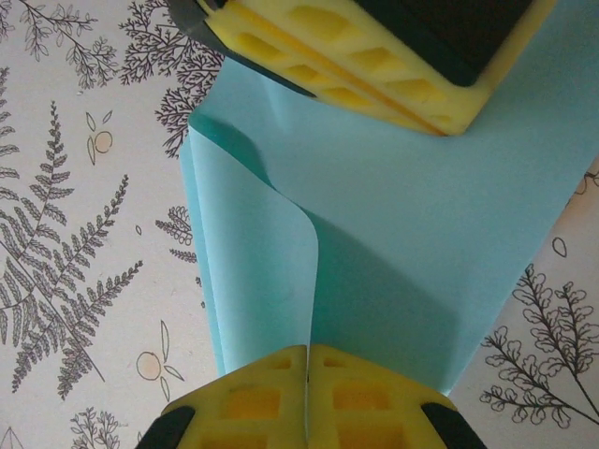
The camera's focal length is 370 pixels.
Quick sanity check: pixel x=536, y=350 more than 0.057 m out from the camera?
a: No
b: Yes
b: Yes

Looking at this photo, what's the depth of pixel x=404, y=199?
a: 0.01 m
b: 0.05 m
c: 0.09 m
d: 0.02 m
c: 0.09 m

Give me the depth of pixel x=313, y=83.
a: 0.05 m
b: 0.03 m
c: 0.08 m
c: 0.08 m

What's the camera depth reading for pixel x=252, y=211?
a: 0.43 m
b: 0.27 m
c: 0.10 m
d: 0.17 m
c: 0.10 m

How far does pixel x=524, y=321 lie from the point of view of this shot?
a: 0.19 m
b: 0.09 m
b: 0.09 m

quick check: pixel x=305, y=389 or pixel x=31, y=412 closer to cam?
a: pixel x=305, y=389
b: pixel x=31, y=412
a: pixel x=305, y=389

